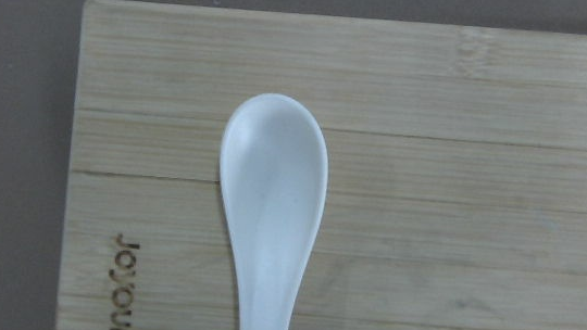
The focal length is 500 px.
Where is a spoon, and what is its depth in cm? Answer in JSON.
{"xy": [273, 164], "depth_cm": 17.6}
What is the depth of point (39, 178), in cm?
19.8
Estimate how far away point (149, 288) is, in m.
0.180
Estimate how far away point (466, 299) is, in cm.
18.0
